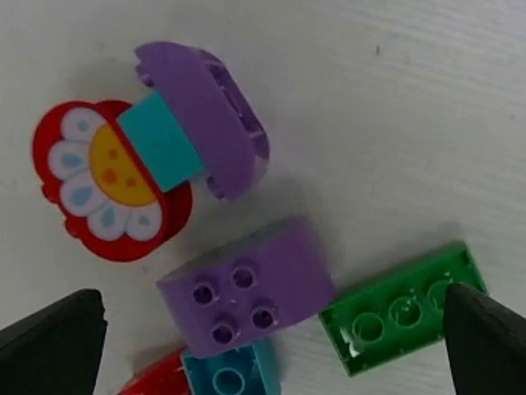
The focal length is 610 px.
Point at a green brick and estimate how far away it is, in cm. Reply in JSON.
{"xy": [403, 308], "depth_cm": 23.9}
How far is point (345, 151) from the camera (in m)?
0.238
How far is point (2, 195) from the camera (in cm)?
26.1
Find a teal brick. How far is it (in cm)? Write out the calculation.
Pixel: (230, 382)
Opposite edges: (191, 390), (278, 375)
Size in the image = sqrt((278 - 191)**2 + (390 - 375)**2) = 88 px
Physical size ~ 3.6 cm
Distance from the camera = focal length * physical size / size in the image = 610 * 3.6 / 88 = 25.0 cm
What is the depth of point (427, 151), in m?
0.234
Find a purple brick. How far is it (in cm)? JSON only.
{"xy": [246, 285], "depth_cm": 21.3}
